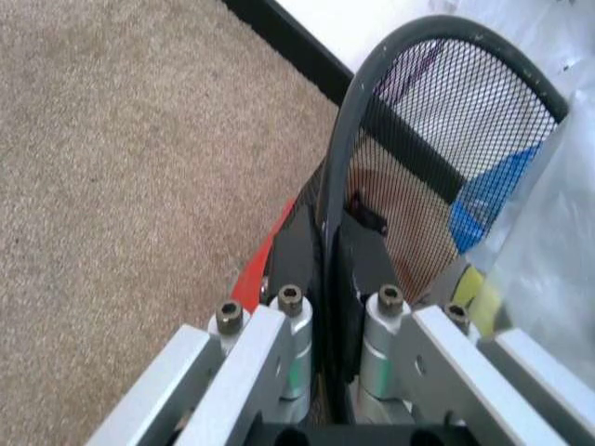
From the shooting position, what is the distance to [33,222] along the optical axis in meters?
0.270

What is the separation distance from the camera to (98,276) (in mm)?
282

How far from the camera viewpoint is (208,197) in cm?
34.6

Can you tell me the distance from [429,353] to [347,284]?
32mm

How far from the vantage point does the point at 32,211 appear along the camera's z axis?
0.890 ft

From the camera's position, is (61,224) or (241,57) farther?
(241,57)

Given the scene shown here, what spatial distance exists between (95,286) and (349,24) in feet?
1.217

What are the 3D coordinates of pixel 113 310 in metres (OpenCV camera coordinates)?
(-0.172, 0.060, 0.282)

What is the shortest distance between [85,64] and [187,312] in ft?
0.750

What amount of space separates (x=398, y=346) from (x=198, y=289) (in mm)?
271

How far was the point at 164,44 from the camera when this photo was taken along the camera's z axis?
0.366m

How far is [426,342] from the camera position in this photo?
0.238ft

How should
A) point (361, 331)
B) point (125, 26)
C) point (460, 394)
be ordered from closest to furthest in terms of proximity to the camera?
point (460, 394) → point (361, 331) → point (125, 26)

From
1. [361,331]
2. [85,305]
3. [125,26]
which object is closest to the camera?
[361,331]

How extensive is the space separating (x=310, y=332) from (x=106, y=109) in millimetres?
331

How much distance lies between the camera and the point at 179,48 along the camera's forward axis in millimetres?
374

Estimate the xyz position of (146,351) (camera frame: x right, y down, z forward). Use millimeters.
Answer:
(-142, 90, 284)

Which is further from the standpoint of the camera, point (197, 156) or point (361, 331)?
point (197, 156)

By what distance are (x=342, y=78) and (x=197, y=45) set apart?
0.673ft

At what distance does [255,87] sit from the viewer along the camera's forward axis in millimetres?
409

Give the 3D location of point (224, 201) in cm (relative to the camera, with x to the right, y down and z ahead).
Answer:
(-8.4, -2.2, 35.4)

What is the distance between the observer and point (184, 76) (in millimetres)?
367

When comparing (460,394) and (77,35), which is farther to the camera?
(77,35)
